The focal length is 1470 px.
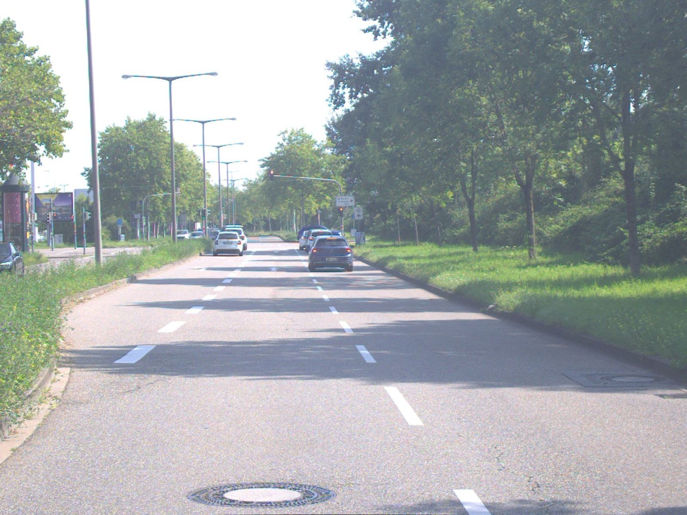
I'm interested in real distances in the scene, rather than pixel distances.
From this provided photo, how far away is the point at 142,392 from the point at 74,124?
6414 centimetres

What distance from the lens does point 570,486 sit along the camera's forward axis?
903 cm

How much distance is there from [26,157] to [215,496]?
2744 inches

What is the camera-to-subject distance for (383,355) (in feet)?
60.2

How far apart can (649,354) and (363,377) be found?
11.9 feet

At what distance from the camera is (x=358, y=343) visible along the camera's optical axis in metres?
20.7

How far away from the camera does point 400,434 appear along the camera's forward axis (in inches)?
440

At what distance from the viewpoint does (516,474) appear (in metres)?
9.37

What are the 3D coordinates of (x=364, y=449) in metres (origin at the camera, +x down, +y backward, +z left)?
(1.35, -10.37, -0.15)

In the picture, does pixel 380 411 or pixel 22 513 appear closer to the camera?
pixel 22 513

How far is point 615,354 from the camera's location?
61.9ft

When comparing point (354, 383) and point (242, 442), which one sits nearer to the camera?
point (242, 442)

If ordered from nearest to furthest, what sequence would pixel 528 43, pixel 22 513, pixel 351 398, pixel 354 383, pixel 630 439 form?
pixel 22 513 < pixel 630 439 < pixel 351 398 < pixel 354 383 < pixel 528 43

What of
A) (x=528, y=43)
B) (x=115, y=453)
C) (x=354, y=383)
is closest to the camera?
(x=115, y=453)

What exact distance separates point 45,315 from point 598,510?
1023cm

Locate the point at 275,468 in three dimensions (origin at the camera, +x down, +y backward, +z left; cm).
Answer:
(136, -951, 44)

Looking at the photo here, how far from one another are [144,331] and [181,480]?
557 inches

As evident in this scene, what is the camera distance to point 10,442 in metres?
10.5

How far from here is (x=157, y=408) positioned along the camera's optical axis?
12739mm

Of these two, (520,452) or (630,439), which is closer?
(520,452)

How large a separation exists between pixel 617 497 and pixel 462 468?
1313 millimetres

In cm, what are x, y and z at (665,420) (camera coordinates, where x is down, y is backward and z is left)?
(134, -1219, -266)

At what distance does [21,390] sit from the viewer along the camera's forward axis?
10711mm
